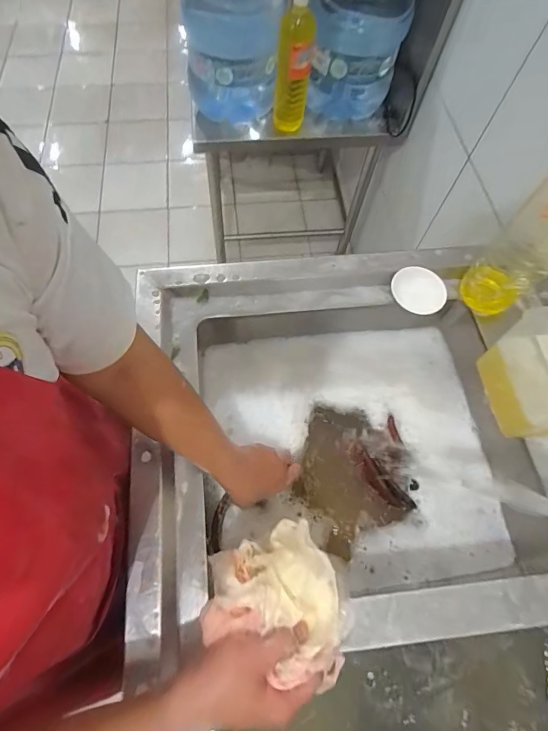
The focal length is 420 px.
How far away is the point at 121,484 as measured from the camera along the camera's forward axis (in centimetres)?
52.8

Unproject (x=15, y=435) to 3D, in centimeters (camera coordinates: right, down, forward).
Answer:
(-15.2, 4.0, 24.5)

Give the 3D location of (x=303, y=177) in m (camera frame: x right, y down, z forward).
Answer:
(0.140, -0.903, 1.920)

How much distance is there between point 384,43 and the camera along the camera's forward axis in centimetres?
93.7

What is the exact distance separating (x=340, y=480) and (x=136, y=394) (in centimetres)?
40.7

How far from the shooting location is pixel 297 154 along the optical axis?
1.89 meters

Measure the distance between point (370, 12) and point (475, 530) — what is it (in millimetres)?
1057

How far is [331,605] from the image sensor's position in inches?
17.90

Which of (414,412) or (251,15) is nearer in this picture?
(414,412)

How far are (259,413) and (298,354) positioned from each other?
13.7 cm

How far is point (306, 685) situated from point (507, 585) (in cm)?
29.9

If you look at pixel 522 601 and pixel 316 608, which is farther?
pixel 522 601

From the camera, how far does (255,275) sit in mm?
685

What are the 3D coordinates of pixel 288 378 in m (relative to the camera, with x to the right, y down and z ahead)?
(0.024, 0.020, 0.763)

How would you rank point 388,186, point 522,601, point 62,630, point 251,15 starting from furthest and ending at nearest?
point 388,186 > point 251,15 > point 522,601 > point 62,630

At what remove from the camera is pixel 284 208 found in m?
1.85

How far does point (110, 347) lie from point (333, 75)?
0.99 m

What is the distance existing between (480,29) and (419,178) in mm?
471

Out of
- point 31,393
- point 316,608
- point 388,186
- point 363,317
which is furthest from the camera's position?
point 388,186

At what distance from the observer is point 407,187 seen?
4.674ft

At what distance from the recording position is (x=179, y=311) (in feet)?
2.21

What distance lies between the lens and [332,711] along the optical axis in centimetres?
57.2
